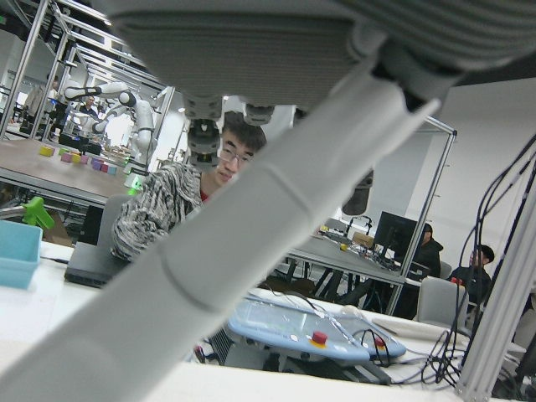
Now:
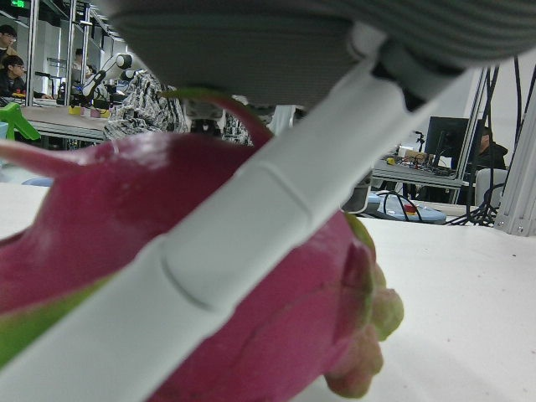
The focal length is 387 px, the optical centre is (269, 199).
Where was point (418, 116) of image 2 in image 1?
on the gripper
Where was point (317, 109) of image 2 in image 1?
on the gripper
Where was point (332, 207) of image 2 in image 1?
moved
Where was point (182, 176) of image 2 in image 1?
out of view
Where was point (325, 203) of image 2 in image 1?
moved
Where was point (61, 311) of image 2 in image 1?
out of view
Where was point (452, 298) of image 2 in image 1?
out of view
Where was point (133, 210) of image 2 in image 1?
out of view
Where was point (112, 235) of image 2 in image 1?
out of view
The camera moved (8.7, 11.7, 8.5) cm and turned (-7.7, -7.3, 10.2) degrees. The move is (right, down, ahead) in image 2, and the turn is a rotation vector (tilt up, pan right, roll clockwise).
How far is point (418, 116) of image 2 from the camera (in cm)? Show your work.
Match in image 1: it moves with the camera, so can't triangulate
Depth ≈ 7.5 cm
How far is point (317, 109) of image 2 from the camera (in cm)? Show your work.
Match in image 1: it moves with the camera, so can't triangulate
Depth ≈ 7.2 cm
